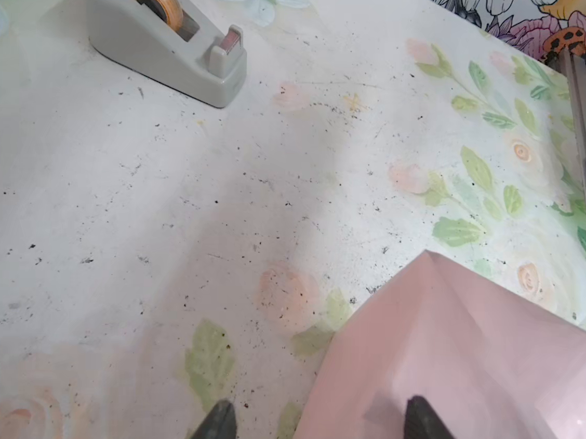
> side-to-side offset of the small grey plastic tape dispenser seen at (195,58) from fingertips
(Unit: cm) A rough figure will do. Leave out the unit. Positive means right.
-9
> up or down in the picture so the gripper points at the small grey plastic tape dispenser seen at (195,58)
up
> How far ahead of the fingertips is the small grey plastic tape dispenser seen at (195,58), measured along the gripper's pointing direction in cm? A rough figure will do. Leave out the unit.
23
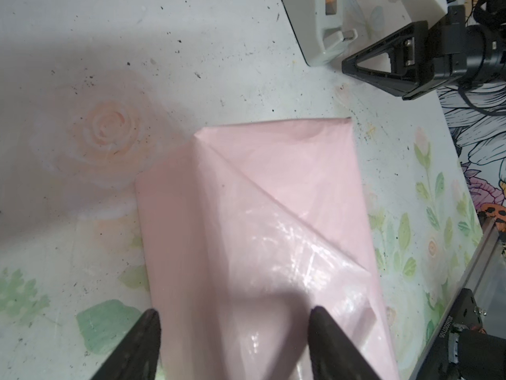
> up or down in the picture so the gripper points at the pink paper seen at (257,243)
up
